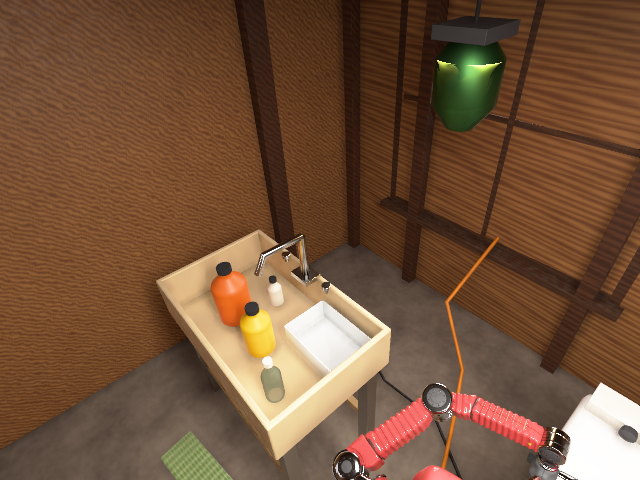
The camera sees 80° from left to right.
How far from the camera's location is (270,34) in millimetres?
2396

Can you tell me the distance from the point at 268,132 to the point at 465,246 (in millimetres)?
1593

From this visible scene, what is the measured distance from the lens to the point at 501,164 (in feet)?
7.565

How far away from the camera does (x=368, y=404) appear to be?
79.63 inches

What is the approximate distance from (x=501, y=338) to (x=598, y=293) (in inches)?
32.60

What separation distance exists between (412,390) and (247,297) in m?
1.360

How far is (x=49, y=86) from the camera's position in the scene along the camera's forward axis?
1795mm

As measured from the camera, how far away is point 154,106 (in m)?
2.135

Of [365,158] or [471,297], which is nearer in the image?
[471,297]

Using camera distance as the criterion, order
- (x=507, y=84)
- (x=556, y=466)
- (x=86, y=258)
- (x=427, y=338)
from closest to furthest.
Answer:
(x=556, y=466), (x=507, y=84), (x=86, y=258), (x=427, y=338)

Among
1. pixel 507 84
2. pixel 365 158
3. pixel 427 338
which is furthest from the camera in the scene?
pixel 365 158

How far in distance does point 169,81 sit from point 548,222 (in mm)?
2338

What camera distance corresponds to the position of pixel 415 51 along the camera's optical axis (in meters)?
2.423

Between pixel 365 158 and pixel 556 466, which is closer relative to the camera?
pixel 556 466

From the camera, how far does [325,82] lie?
2842 mm

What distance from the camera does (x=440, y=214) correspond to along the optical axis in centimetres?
286.1

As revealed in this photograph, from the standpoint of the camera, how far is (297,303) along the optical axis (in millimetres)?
2180

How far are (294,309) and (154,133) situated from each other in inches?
51.21

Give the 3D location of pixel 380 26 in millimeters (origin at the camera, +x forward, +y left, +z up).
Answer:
(2542, -406, 1432)

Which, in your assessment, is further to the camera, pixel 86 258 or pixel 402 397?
pixel 402 397

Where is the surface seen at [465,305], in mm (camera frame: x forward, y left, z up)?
(3081, -1183, -533)

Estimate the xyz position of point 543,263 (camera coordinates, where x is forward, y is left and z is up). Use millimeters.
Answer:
(2385, -1407, -148)

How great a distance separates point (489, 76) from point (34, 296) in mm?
2545
